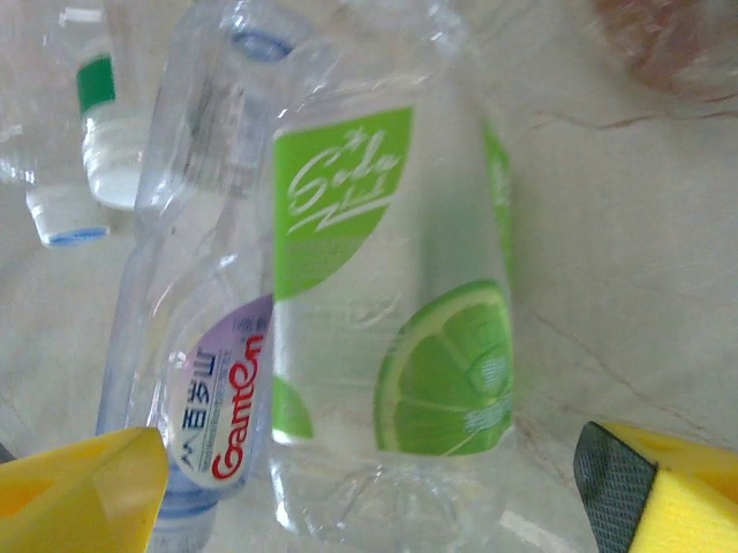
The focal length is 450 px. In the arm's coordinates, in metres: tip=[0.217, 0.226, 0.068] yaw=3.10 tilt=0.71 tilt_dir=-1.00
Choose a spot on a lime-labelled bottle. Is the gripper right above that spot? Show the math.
Lime-labelled bottle: pixel (392, 311)
Going straight down, the gripper lands at: (372, 448)
Error right in the picture ~ 0.005 m
Error up in the picture ~ 0.028 m
Picture right, in the arm's axes = (cos(yaw), sin(yaw)) = (cos(3.10), sin(3.10)) = (-0.999, 0.042)
Picture up, in the arm's axes = (-sin(yaw), cos(yaw)) = (-0.042, -0.999)
Move = error right * picture right + error up * picture up = 0.005 * (-0.999, 0.042) + 0.028 * (-0.042, -0.999) = (-0.006, -0.028) m
Target = tip + move = (0.217, 0.226) + (-0.006, -0.028) = (0.211, 0.198) m
Distance to move = sqrt((-0.006)**2 + (-0.028)**2) = 0.029 m
Lined up (within 0.02 m)? 0.029 >= 0.02, so no
